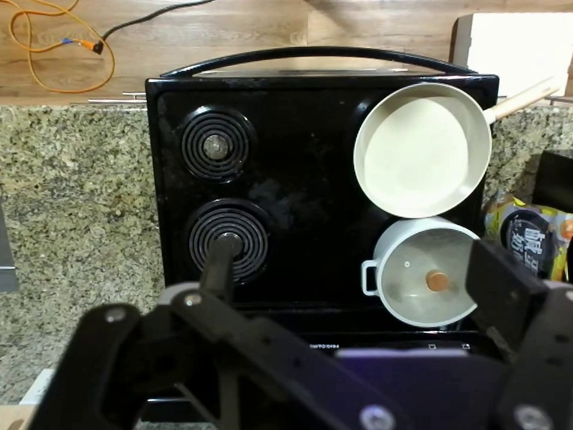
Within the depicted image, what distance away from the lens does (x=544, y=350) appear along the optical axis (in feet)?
0.298

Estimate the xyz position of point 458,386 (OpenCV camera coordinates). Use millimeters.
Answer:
(34, 34, 89)

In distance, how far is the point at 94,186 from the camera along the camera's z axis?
1.029 meters

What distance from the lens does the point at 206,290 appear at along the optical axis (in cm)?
12.0

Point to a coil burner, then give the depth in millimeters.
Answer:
[229, 223], 1014 millimeters

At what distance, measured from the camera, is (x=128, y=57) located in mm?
1713

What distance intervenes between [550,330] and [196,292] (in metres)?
0.084

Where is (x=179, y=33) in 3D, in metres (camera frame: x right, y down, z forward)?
(-0.419, -0.707, 1.695)

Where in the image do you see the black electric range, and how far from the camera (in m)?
(304, 263), 1.062 m

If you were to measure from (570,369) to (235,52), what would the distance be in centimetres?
179.1

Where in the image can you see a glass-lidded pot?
[409,286]

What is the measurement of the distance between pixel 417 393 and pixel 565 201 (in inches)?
41.29

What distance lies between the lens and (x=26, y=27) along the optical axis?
165.9 cm

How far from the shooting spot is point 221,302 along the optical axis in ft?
0.371

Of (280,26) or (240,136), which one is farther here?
(280,26)

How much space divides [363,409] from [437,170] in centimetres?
98.2

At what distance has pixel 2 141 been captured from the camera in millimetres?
985

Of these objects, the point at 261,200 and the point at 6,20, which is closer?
the point at 261,200

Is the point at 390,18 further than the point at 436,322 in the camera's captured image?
Yes

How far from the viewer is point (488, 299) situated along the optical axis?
0.490 feet
